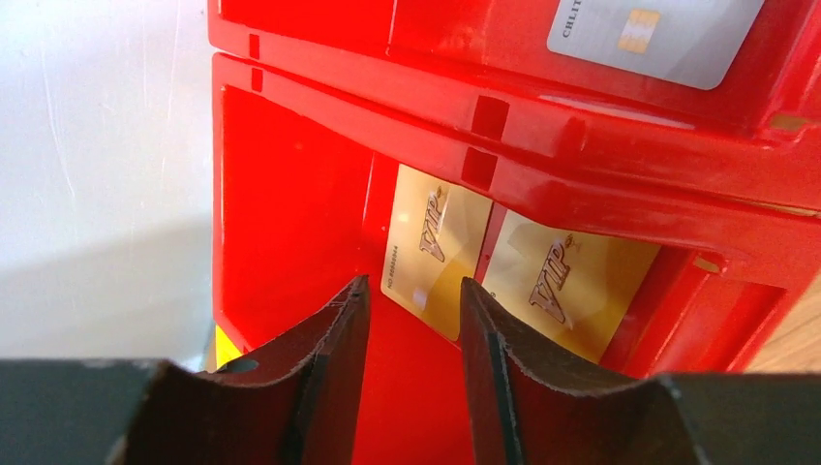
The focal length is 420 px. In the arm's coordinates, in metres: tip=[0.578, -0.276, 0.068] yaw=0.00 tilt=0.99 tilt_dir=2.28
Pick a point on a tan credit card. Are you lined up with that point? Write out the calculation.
Tan credit card: pixel (440, 213)
Going straight down, the gripper lands at: (478, 266)
Offset right in the picture ≈ -0.021 m
Offset up in the picture ≈ 0.020 m
Picture right, in the arm's axes = (cos(yaw), sin(yaw)) = (cos(0.00), sin(0.00)) = (1.000, 0.000)
Picture up, in the arm's axes = (-sin(yaw), cos(yaw)) = (0.000, 1.000)
Move = offset right × picture right + offset up × picture up = -0.021 × (1.000, 0.000) + 0.020 × (0.000, 1.000) = (-0.021, 0.020) m
Target = tip + move = (0.578, -0.276) + (-0.021, 0.020) = (0.557, -0.256) m
Length of the move = √((-0.021)² + 0.020²) = 0.029 m
Lined up (within 0.02 m)? 0.029 ≥ 0.02, so no
